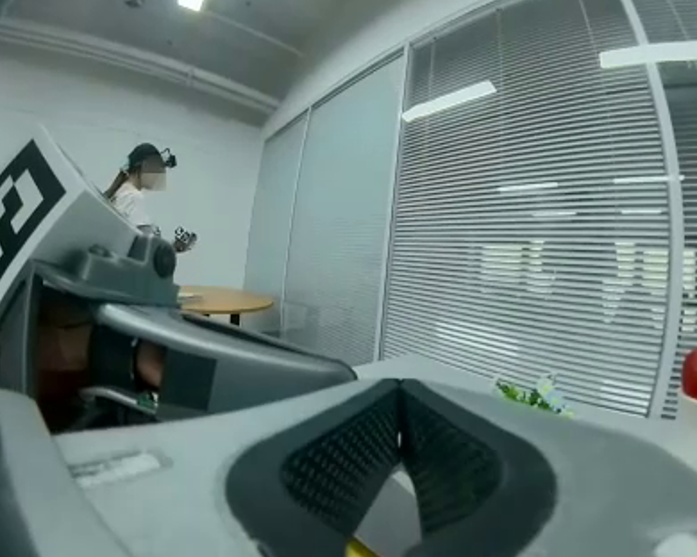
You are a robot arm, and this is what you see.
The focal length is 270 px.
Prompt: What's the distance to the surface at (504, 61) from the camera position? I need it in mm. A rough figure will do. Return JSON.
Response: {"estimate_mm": 788}

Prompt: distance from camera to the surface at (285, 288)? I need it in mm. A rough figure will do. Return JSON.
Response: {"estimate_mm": 2239}

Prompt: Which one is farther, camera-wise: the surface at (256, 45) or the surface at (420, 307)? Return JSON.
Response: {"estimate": "surface at (256, 45)"}

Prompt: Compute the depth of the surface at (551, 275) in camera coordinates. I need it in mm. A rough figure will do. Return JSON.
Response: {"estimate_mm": 707}

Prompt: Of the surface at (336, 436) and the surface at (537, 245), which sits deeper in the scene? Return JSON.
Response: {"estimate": "surface at (537, 245)"}

